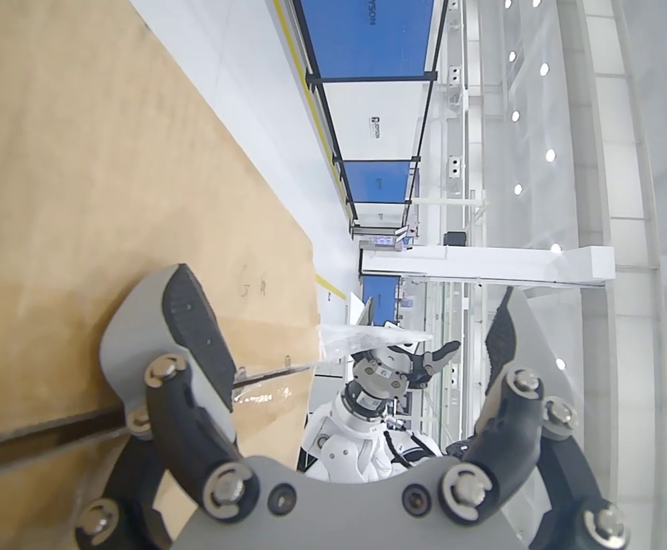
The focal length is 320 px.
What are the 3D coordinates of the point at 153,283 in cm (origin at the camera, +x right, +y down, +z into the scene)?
(-5.2, 0.3, 9.4)

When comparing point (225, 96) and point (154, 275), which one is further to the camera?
point (225, 96)

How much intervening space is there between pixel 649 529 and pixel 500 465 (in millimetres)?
6319

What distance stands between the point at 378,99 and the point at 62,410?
345.1cm

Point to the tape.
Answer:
[376, 339]

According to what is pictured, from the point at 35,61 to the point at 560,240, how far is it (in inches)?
240.19

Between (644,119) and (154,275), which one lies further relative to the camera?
(644,119)

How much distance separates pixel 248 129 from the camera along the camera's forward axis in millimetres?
1854

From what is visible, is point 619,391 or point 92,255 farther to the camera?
point 619,391

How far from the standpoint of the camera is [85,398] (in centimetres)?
8.2

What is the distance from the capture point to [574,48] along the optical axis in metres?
4.551

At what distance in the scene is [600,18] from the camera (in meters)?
4.128

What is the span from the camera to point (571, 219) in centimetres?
467.4

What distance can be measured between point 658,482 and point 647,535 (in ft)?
2.365

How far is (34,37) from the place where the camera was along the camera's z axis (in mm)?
65

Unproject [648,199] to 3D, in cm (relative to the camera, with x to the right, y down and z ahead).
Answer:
(421.2, -101.6, 384.5)

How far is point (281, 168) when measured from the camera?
2444 mm

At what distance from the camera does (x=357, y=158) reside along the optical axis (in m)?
4.080
